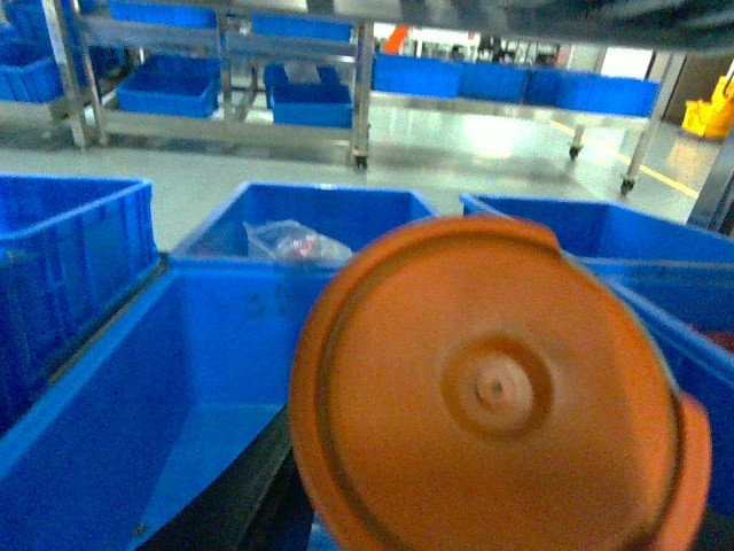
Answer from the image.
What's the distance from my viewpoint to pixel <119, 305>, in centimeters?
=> 72.3 centimetres
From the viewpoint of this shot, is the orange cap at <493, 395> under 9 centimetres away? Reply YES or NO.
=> YES
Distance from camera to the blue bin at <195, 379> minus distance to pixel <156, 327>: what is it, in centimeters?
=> 8.6 centimetres
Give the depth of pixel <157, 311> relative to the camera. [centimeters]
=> 39.0 centimetres
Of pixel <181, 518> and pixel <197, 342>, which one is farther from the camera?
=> pixel <197, 342>
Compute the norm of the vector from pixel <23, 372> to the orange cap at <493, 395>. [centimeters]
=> 56.0 centimetres
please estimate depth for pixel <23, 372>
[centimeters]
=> 47.4 centimetres
